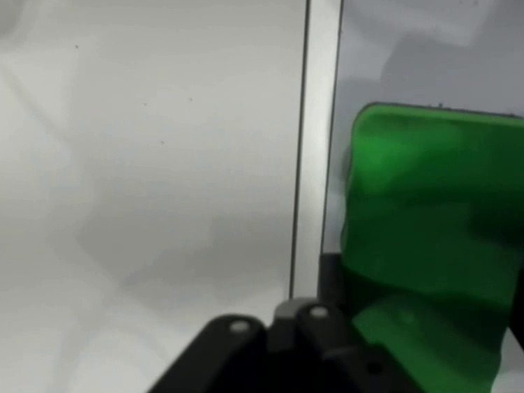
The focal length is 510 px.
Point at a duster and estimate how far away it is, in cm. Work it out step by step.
Pixel: (450, 185)
Edge pixels: (341, 242), (521, 262)
Apparent size = √((521 - 341)² + (262 - 242)²) = 181 px
Actual size ≈ 5.5 cm
Depth = focal length × actual size / apparent size = 510 × 5.5 / 181 = 15.5 cm
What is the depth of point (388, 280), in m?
0.156
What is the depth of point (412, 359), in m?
0.160
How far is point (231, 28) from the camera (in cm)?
20.1
